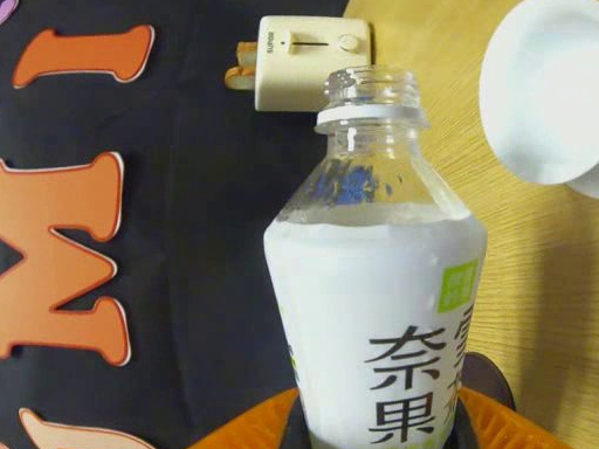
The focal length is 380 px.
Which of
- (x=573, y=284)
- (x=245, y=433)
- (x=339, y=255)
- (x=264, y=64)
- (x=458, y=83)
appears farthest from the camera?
(x=264, y=64)

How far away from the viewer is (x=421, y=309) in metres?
0.076

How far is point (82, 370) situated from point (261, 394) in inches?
12.10

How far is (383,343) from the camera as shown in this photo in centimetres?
7.8

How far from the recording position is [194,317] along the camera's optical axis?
1.760 ft

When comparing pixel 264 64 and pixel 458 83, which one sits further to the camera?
pixel 264 64

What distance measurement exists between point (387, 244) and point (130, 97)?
0.648 m

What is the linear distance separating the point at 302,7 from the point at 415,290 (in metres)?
0.809

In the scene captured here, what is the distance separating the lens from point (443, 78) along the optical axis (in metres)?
0.296

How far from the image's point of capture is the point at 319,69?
478 mm

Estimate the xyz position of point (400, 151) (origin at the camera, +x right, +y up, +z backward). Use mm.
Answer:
(25, 21, -90)

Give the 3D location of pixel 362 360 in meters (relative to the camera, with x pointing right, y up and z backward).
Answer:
(0.014, -0.036, -0.081)

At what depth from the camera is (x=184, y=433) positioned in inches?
19.51

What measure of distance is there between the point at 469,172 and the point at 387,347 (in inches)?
8.81

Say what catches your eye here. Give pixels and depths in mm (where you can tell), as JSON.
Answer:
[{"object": "water bottle", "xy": [376, 323]}, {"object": "white teacup", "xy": [557, 87]}, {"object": "toaster", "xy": [311, 60], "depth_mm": 474}]

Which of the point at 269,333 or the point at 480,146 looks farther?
the point at 269,333

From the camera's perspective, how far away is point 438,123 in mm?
309

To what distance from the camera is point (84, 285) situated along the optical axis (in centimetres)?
52.7
